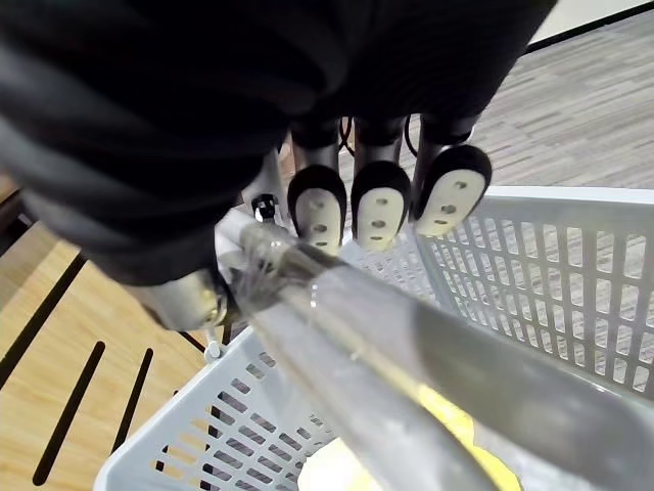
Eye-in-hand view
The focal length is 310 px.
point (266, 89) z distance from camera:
0.050 meters.
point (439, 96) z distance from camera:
0.071 meters.
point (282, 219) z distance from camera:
0.127 meters.
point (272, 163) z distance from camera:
0.114 meters.
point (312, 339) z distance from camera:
0.082 meters.
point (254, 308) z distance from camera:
0.098 meters.
